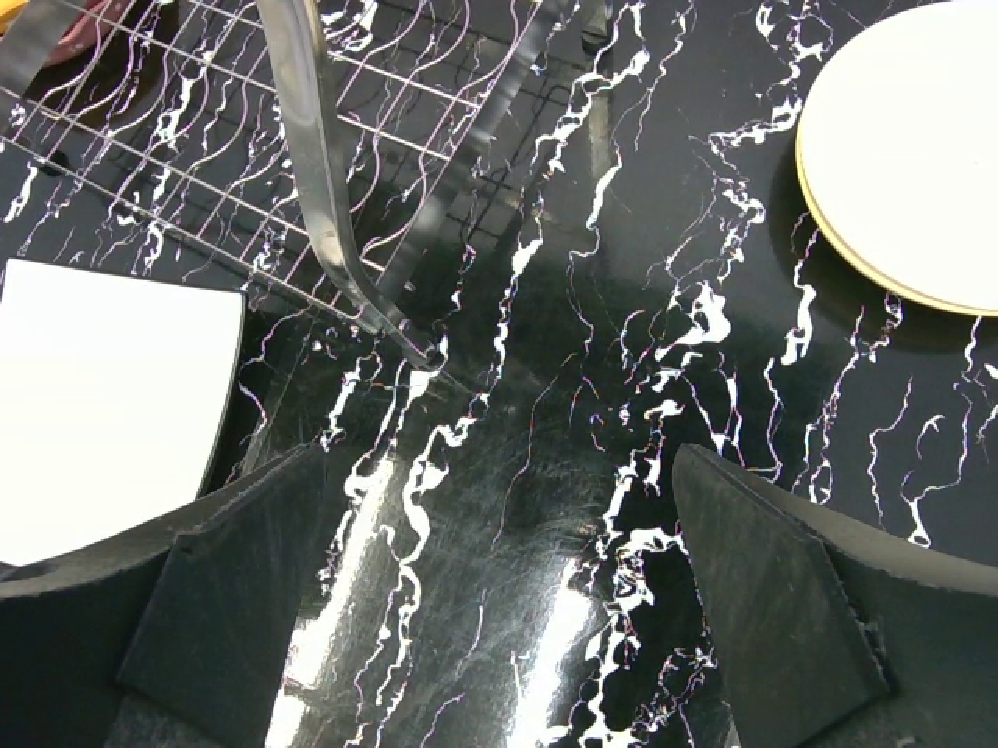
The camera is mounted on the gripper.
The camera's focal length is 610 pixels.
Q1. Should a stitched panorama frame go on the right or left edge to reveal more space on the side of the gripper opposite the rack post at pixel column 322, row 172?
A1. right

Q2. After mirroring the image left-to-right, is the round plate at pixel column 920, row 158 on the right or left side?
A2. left

